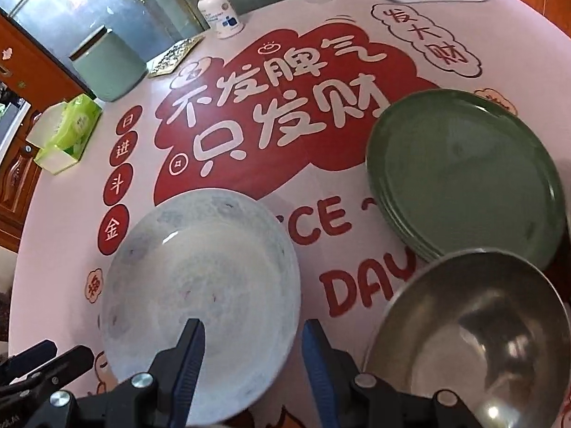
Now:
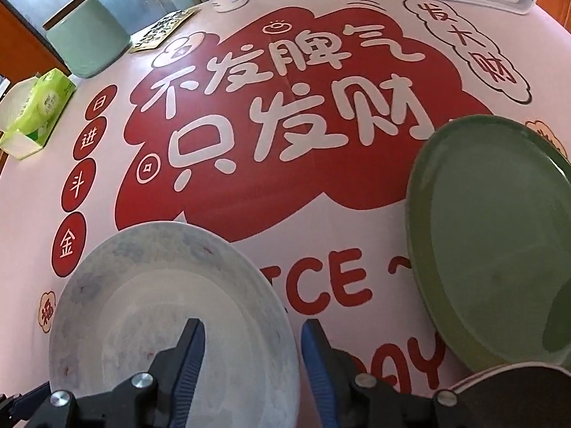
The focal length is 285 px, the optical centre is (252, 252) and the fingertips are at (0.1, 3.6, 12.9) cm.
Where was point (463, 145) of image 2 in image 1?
[409, 112]
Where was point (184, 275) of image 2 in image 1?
[212, 229]
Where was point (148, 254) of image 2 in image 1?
[186, 218]
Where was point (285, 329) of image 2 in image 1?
[290, 254]
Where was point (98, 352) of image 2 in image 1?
[145, 300]
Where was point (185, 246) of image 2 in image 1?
[213, 207]
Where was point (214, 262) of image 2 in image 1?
[236, 215]
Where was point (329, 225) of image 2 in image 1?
[316, 184]
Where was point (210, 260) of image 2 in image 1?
[232, 214]
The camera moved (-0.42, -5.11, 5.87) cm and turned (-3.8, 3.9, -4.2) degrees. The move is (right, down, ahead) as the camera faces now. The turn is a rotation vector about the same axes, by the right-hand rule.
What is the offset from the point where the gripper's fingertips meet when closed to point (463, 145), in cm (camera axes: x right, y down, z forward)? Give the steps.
Match in image 1: (409, 112)
Lens distortion: too large to triangulate
Depth by eye ≈ 13.3 cm
Right of the camera ≈ 13.3 cm
Down from the camera ≈ -6.7 cm
Offset = (right, down, depth) − fingertips = (13.3, -6.7, 13.3) − (0.1, 3.6, 12.9) = (13.2, -10.3, 0.4) cm
If I closed now, would that point be between the fingertips? no
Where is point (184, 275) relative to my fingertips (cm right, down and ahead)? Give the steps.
Match in image 1: (212, 229)
Lens distortion: small
With the camera's turn undone = (212, 229) rotated by (3.8, -3.9, 4.2) degrees = (194, 206)
Parallax in y = 206 − 275 = -69 px
Pixels from centre = 206 − 252 = -46 px
Depth = (focal length × move down − pixels from centre × move ahead) / parallax = (285 × (-5.11) − (-46) × 5.87) / (-69) = (-1456.35 − (-270.02)) / (-69) = -1186.33 / (-69) = 17.2 cm
Right of the camera = (x − centre x) × depth / focal length = (184 − 252) × 17.2 / 285 = -4.1 cm
Down from the camera = (y − centre y) × depth / focal length = (275 − 252) × 17.2 / 285 = 1.4 cm
Offset = (right, down, depth) − fingertips = (-4.1, 1.4, 17.2) − (0.1, 3.6, 12.9) = (-4.2, -2.2, 4.3) cm
If I closed now, would that point be between the fingertips? no
